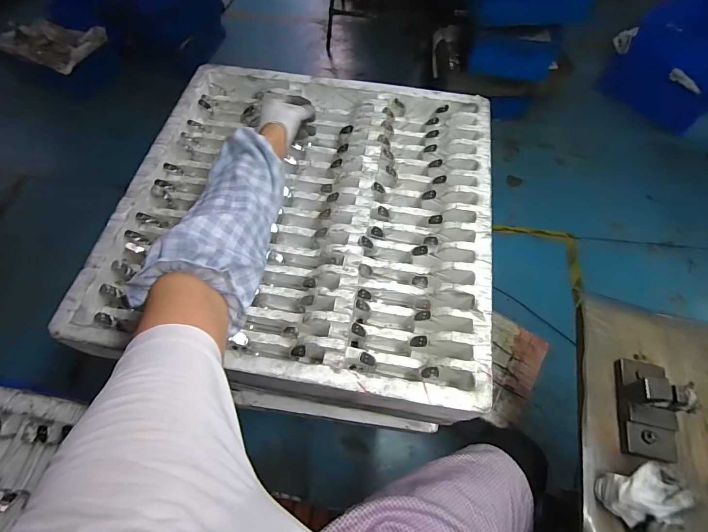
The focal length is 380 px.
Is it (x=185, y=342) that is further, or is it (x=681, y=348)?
(x=681, y=348)

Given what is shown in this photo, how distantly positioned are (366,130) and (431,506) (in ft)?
1.93

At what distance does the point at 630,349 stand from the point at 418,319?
0.37m

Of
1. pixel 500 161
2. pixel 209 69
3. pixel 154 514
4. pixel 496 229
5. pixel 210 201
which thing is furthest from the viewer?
pixel 500 161

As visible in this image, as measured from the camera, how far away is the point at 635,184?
1.80m

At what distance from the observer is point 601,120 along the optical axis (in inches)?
70.40

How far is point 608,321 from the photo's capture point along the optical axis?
62.5 cm

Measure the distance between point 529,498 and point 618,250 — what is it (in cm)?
140.0

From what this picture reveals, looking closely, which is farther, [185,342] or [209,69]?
[209,69]

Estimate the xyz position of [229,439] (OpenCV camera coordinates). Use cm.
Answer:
(-8.8, 12.1, 26.6)

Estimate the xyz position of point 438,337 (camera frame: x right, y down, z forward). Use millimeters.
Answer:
(107, 90, 478)

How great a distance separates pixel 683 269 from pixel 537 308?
2.055 ft

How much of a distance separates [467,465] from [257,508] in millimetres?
498

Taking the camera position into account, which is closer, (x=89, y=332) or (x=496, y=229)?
(x=89, y=332)

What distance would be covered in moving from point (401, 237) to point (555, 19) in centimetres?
162.5

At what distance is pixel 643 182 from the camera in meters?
1.79

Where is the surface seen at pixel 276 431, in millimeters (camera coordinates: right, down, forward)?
(-248, 531, 1216)

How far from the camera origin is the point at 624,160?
5.920 ft

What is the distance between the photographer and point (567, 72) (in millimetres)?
1718

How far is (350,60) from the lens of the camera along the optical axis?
2.44 meters

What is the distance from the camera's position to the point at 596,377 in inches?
22.78

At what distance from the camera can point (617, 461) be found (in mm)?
524

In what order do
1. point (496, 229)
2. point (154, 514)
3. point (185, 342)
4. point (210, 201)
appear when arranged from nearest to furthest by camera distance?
point (154, 514) < point (185, 342) < point (210, 201) < point (496, 229)
